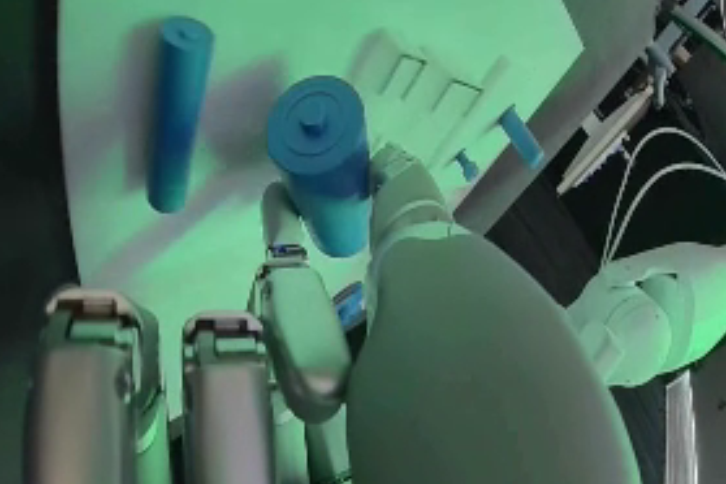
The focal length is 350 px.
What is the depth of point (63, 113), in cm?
7.0
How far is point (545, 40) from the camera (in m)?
0.216
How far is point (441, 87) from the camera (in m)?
0.151
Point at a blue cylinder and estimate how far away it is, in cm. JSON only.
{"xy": [183, 61], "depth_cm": 7.1}
